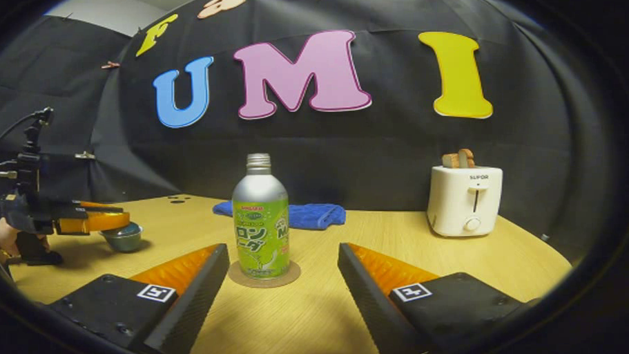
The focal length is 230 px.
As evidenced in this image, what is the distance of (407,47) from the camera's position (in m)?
0.480

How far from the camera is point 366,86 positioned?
1.771 ft

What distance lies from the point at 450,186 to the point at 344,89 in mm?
387

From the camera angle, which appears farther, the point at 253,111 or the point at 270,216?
the point at 253,111

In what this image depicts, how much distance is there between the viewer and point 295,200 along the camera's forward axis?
2.118ft

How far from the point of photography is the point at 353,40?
51.2cm

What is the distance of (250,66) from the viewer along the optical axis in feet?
1.911

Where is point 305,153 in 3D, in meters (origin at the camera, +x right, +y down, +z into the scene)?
(-0.024, -0.073, 0.615)

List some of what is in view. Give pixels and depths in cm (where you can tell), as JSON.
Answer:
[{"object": "round coaster", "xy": [289, 275]}, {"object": "small teacup", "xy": [126, 238]}, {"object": "white toaster", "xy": [465, 200], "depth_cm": 35.4}]

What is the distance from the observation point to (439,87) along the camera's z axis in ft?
1.598

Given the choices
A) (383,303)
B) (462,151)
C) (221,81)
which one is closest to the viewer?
(383,303)

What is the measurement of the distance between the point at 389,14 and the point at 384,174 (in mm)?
554

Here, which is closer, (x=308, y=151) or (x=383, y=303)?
(x=383, y=303)

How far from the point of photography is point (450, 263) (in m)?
0.284

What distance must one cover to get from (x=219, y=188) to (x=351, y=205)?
427mm

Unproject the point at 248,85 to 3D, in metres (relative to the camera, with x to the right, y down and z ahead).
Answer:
(-0.195, -0.317, 0.596)

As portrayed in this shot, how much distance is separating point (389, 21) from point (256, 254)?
0.730 metres

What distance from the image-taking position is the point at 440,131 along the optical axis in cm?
51.9
